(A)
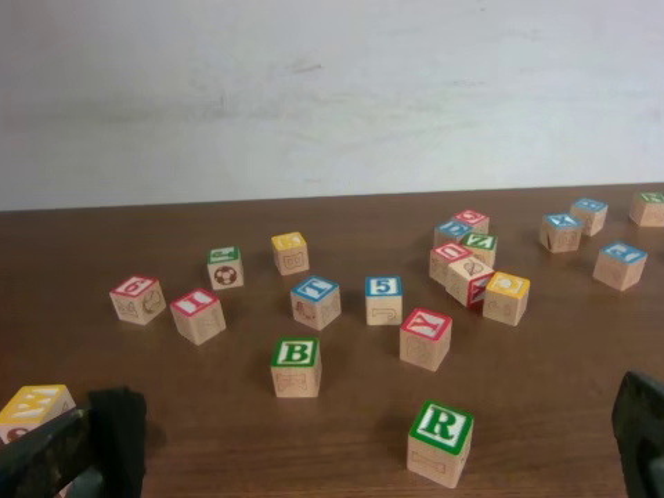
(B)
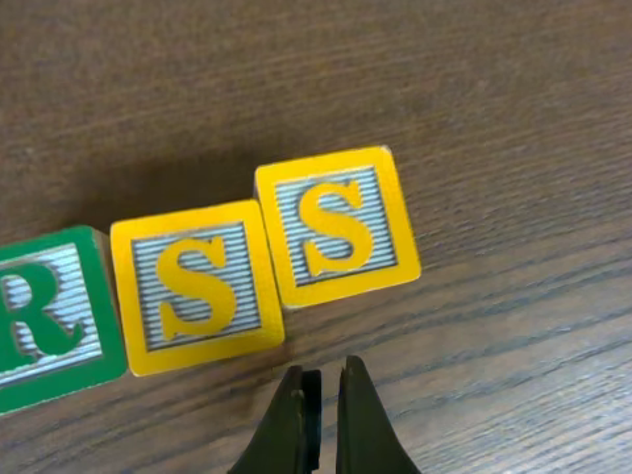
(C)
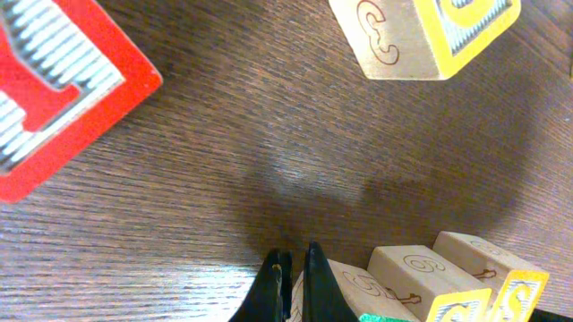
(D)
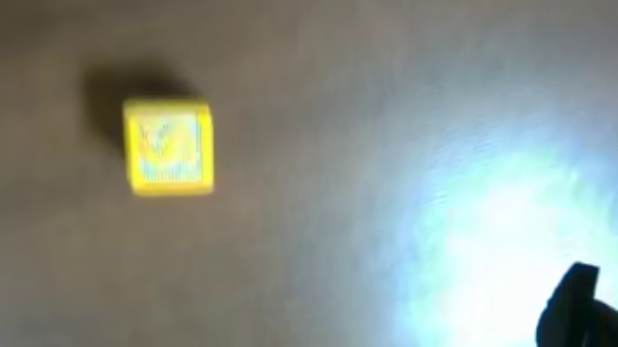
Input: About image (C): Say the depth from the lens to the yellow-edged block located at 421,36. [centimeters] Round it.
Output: From the lens, the yellow-edged block located at 421,36 is about 7 cm away.
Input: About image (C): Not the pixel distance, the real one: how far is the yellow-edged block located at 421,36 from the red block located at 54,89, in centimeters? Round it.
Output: From the yellow-edged block located at 421,36 to the red block located at 54,89 it is 7 cm.
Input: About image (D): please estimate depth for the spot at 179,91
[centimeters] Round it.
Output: The camera is separated from the spot at 179,91 by 23 cm.
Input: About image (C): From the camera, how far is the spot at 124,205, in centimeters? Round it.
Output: The camera sees the spot at 124,205 at a depth of 8 cm.
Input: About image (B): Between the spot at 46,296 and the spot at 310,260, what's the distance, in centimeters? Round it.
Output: The Euclidean distance from the spot at 46,296 to the spot at 310,260 measures 5 cm.
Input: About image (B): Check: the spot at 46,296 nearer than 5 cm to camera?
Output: no
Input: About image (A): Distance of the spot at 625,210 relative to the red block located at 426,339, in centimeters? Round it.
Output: The segment joining the red block located at 426,339 and the spot at 625,210 has a length of 38 cm.
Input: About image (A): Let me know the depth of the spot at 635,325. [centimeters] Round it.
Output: The spot at 635,325 is at a depth of 35 cm.
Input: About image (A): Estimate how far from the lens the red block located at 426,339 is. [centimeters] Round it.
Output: The depth of the red block located at 426,339 is 32 cm.
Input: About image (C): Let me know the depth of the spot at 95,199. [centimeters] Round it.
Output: The spot at 95,199 has a depth from the camera of 8 cm.
